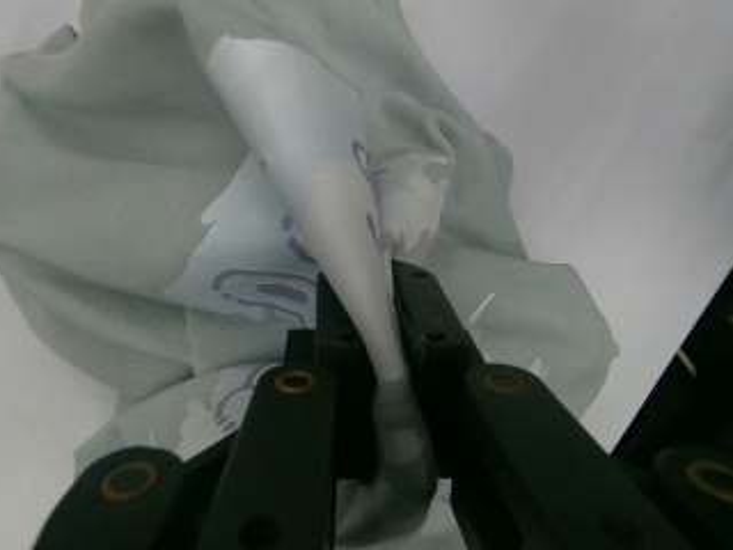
> Measure how far the surface at (431, 40) and the surface at (413, 344) are from each other. (in m)
0.188 m
> Depth of the surface at (722, 42) from the viewer? (in m)
0.261 m
> i need the depth for the surface at (413, 344)
(in m)
0.085 m
> Looking at this photo, what's the depth of the surface at (431, 40)? (in m)
0.229 m
